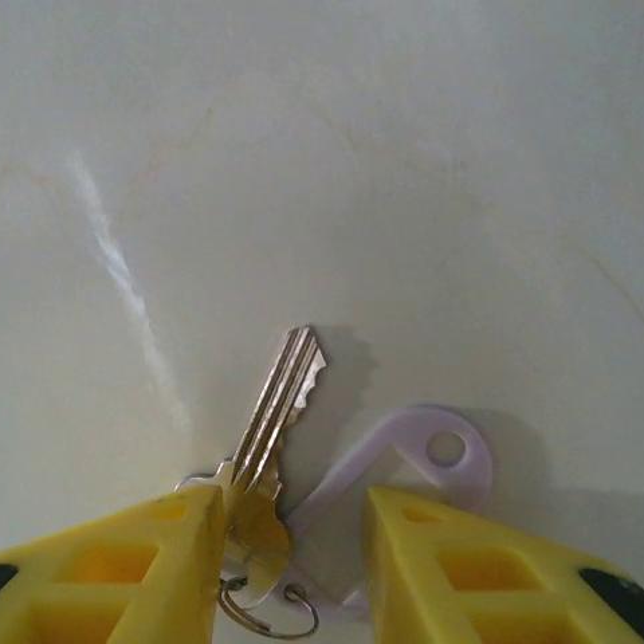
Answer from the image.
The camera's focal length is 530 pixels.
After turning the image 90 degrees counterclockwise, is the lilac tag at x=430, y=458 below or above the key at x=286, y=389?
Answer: Above
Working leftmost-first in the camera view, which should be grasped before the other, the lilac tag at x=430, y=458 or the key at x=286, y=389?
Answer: The key
